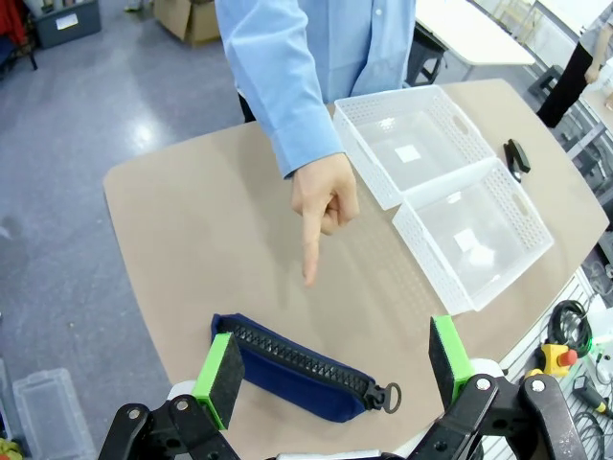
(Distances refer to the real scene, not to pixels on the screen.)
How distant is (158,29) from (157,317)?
2.47 meters

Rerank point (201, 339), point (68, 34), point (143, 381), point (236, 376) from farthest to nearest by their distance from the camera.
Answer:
point (68, 34) → point (143, 381) → point (201, 339) → point (236, 376)

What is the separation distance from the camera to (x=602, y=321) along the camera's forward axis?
736 mm

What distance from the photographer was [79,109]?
63.68 inches

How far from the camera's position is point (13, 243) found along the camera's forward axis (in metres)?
1.21

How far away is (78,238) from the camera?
1.32m

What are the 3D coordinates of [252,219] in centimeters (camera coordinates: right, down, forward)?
(-8.7, -2.5, 53.3)

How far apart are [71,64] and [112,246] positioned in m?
1.49

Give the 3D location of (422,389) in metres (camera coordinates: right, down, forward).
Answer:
(0.173, 0.233, 0.473)

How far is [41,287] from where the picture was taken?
1175mm

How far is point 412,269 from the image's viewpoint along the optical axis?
0.56 metres

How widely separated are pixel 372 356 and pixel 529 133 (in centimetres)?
82.6

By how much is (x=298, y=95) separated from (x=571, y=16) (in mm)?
3892

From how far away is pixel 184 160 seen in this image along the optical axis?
55.3 cm

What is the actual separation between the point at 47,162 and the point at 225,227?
1.59 m

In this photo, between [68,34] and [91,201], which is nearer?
[91,201]

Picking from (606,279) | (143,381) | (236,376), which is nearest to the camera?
(236,376)

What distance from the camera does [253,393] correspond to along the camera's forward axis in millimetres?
422

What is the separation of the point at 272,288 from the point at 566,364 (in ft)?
2.26

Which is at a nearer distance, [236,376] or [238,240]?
[236,376]

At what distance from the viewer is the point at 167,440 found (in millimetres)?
93

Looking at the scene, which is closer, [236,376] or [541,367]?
[236,376]

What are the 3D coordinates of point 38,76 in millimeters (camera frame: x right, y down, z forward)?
(-1835, -1085, 1663)
